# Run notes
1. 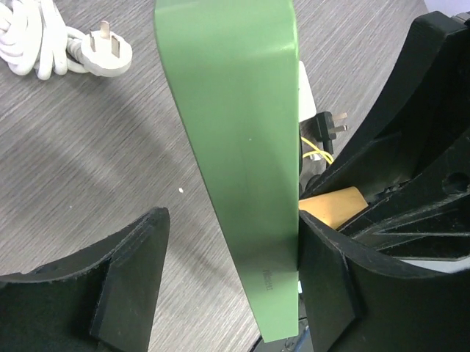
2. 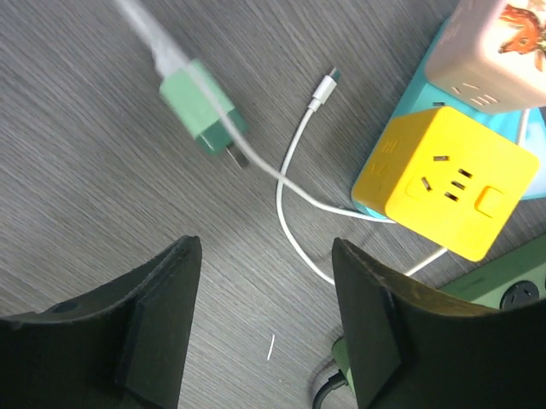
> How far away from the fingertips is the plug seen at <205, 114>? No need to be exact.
83 millimetres
